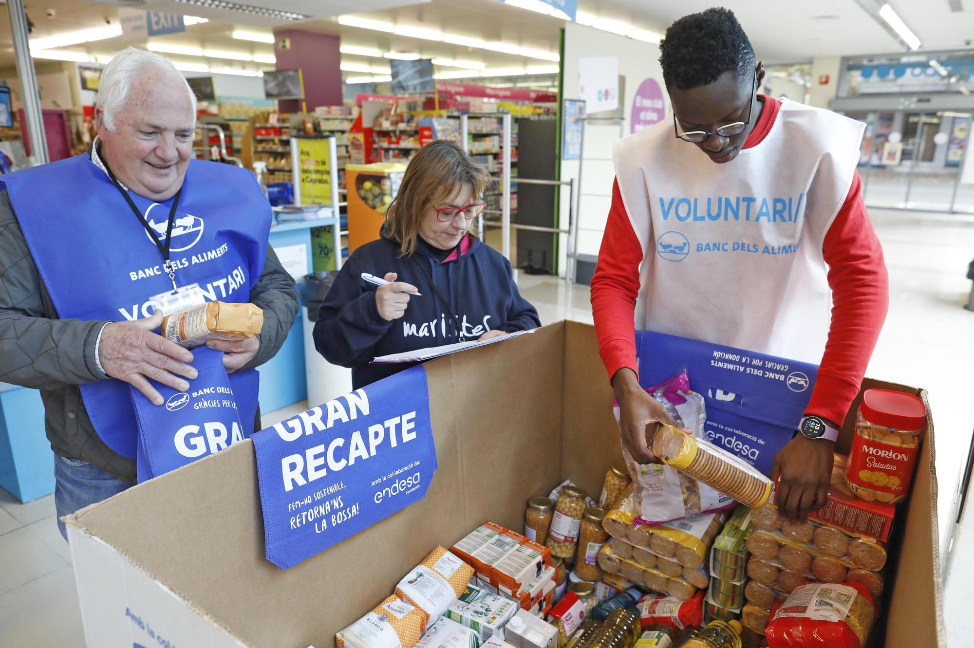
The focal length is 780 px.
- the plastic wrapped food package @ (664, 479) camera distance: 5 feet
- distance from camera to the black lanyard @ (148, 228): 4 feet
- the plastic wrapped food package @ (664, 479)–point (818, 423) distance: 1 foot
